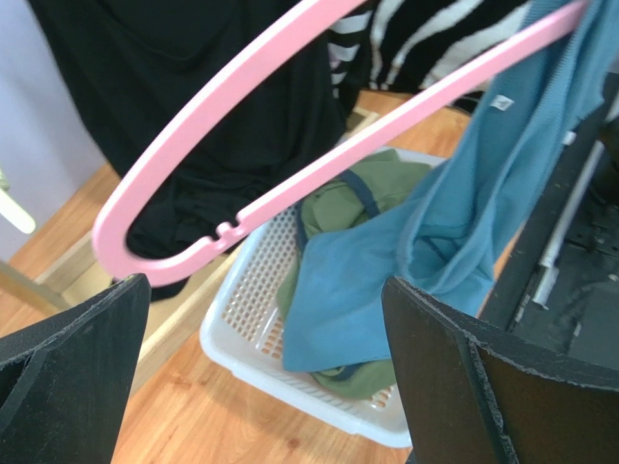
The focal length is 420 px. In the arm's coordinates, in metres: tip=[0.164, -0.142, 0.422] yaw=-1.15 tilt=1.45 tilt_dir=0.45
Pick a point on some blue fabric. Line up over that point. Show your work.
Blue fabric: pixel (498, 174)
Spot straight below the gripper: (337, 425)
Error right in the image ≈ 0.147 m
Error up in the image ≈ 0.147 m
Image right, in the arm's axes = (cos(yaw), sin(yaw)) = (cos(-1.15), sin(-1.15)) = (0.408, -0.913)
Image up, in the arm's axes = (-sin(yaw), cos(yaw)) = (0.913, 0.408)
Move = error right · image right + error up · image up = 0.147 · (0.408, -0.913) + 0.147 · (0.913, 0.408) = (0.194, -0.074) m
Goal = tip + move = (0.164, -0.142) + (0.194, -0.074) = (0.358, -0.216) m
Distance to move = √(0.194² + (-0.074)²) = 0.208 m
Lined up already (within 0.02 m)? 0.208 ≥ 0.02, so no
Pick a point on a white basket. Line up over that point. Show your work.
White basket: pixel (243, 323)
Spot straight below the gripper: (337, 425)
Error right in the image ≈ -0.115 m
Error up in the image ≈ 0.132 m
Image right, in the arm's axes = (cos(yaw), sin(yaw)) = (cos(-1.15), sin(-1.15)) = (0.408, -0.913)
Image up, in the arm's axes = (-sin(yaw), cos(yaw)) = (0.913, 0.408)
Move = error right · image right + error up · image up = -0.115 · (0.408, -0.913) + 0.132 · (0.913, 0.408) = (0.074, 0.159) m
Goal = tip + move = (0.164, -0.142) + (0.074, 0.159) = (0.238, 0.017) m
Distance to move = √(0.074² + 0.159²) = 0.175 m
Lined up already (within 0.02 m)? 0.175 ≥ 0.02, so no
